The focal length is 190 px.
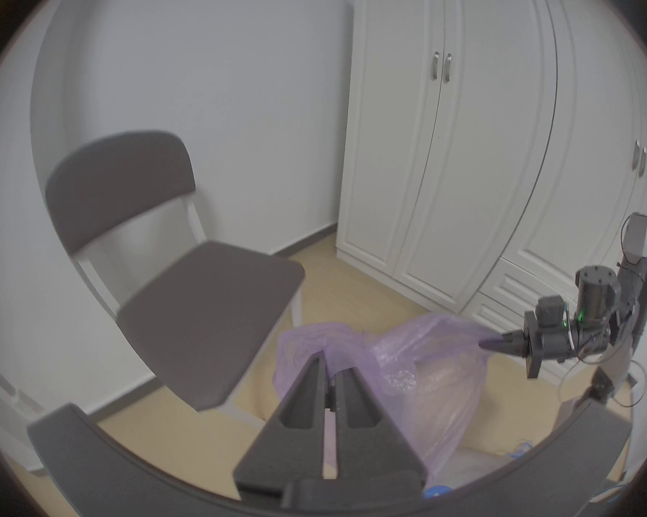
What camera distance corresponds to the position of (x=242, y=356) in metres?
0.281

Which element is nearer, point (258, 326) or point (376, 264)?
point (258, 326)

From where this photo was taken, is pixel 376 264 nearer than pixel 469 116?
No

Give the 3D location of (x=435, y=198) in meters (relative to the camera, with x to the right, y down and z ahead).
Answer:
(0.444, -0.239, 0.661)

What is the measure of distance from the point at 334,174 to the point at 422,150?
0.661 meters

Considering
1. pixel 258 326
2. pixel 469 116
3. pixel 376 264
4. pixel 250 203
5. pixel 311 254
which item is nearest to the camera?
pixel 258 326

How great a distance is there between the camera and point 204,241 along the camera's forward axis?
22.27 inches

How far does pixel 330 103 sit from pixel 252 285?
3.454 ft

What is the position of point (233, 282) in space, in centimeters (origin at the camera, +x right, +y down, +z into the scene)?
(-21.0, 5.7, 41.3)

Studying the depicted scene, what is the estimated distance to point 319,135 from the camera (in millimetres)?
936

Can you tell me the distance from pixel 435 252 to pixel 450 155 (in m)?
0.405

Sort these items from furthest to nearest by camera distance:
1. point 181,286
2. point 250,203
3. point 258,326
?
1. point 250,203
2. point 181,286
3. point 258,326

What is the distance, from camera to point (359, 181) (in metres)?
0.869

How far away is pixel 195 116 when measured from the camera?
1.584 ft

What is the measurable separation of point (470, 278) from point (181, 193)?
1.091 m

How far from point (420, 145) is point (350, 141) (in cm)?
33.4

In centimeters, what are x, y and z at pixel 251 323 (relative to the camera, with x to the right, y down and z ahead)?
(-13.5, 12.4, 33.4)

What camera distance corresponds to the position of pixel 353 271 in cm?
114.2

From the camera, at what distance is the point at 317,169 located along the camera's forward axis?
3.457ft

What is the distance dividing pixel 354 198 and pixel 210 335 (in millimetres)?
859

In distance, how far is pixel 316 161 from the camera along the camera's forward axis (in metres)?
1.019

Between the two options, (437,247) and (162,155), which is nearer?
(162,155)

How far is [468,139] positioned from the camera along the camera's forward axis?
479mm
